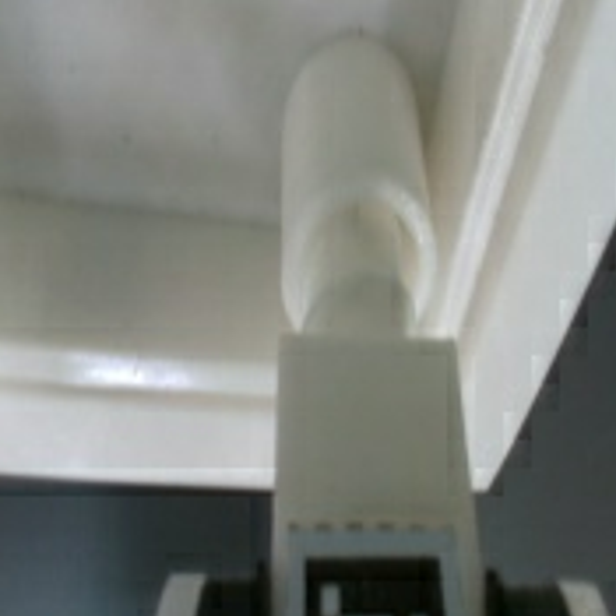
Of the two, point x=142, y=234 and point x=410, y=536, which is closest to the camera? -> Point x=410, y=536
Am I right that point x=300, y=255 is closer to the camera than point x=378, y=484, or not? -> No
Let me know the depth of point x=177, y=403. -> 13.4 centimetres
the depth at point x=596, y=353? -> 18.2 centimetres
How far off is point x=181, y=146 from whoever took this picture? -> 13.4 centimetres
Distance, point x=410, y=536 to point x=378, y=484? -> 0.6 centimetres
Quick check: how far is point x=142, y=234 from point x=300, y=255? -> 5.7 centimetres
